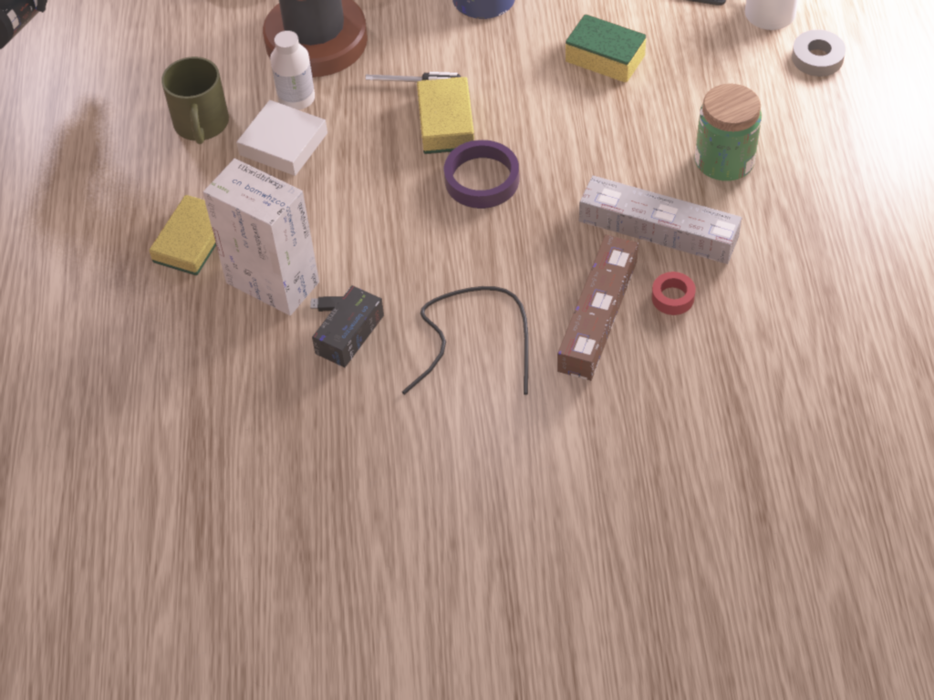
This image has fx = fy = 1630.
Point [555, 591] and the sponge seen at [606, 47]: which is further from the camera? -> The sponge seen at [606, 47]
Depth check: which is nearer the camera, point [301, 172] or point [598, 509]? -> Point [598, 509]
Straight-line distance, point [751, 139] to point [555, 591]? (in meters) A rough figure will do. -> Around 0.6 meters
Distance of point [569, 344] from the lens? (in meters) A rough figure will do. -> Around 1.9 meters
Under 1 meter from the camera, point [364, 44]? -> No
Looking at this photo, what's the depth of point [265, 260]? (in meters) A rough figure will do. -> Around 1.9 meters
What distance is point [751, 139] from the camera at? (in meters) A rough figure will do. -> Around 2.0 meters
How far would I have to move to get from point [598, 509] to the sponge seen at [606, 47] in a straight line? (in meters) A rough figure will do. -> Around 0.7 meters
